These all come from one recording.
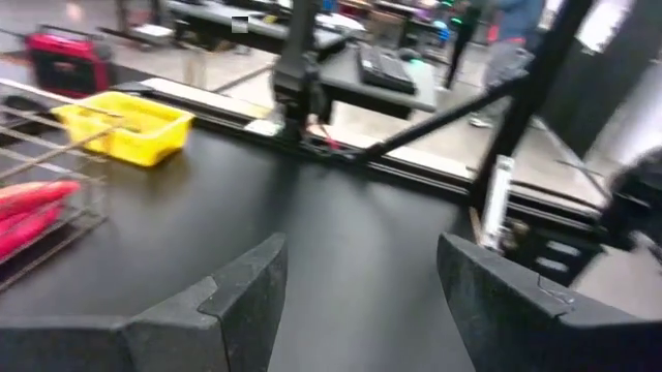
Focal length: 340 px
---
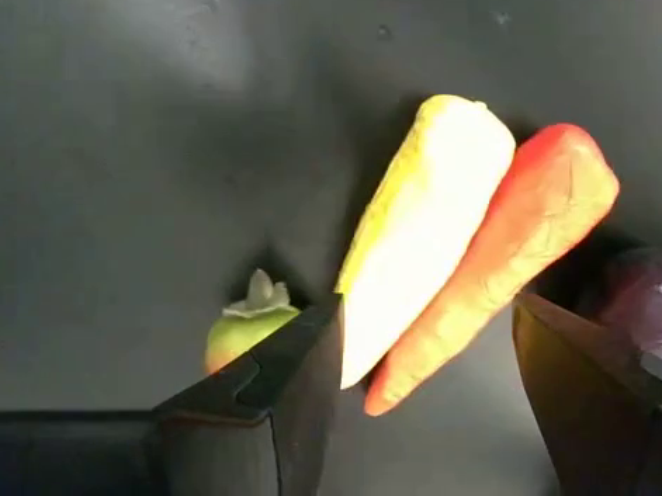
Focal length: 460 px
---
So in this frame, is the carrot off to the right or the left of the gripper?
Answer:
right
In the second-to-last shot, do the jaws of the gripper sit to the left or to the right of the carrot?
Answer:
right
